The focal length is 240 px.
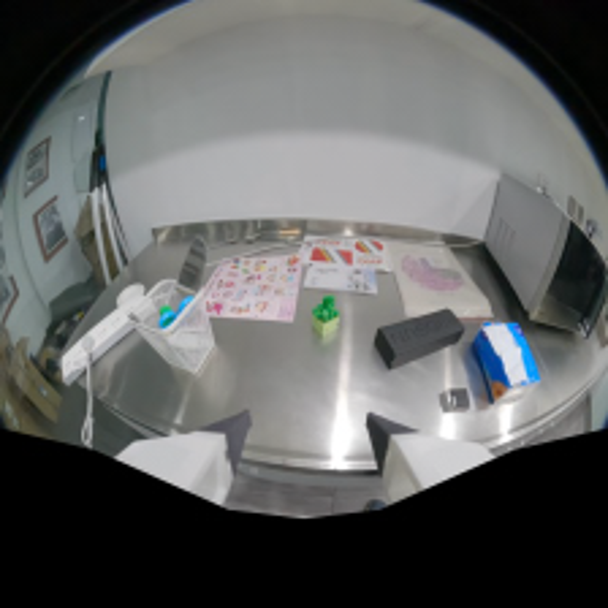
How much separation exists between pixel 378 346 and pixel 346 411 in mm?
120

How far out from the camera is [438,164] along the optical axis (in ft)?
1.565

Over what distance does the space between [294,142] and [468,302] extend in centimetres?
56.7

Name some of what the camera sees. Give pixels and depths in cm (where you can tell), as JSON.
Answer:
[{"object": "microwave", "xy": [549, 272]}, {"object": "pink sheet", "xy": [435, 278], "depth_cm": 49.2}, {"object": "steel table", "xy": [291, 381], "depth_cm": 32.7}, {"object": "clear bin", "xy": [177, 324]}, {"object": "green toy", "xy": [324, 318], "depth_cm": 37.1}, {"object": "small dark flat block", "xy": [454, 400], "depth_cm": 26.9}]

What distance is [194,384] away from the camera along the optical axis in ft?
1.050

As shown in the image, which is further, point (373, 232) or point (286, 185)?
point (373, 232)

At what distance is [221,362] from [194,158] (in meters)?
0.585

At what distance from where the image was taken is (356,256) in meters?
0.565

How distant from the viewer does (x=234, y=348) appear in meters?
0.372

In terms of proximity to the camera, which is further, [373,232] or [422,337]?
[373,232]

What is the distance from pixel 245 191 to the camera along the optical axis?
61.2 cm

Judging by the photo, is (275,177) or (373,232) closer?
(275,177)

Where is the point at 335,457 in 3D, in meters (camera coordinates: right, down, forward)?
(0.037, 0.183, 0.242)

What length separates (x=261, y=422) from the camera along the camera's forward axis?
280mm

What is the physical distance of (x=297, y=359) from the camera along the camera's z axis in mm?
355

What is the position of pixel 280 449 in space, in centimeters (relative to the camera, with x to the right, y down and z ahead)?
(-2.8, 17.6, 25.2)

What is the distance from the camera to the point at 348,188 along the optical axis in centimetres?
58.0

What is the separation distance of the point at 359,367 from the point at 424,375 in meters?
0.105
